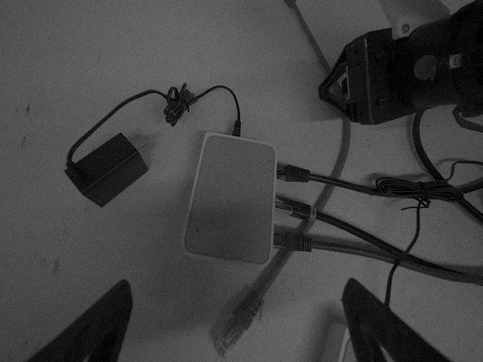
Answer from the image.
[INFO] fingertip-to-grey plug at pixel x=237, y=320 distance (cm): 8.1
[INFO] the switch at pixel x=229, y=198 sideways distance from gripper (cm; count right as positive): -0.3
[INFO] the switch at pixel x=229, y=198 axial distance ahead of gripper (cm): 8.6
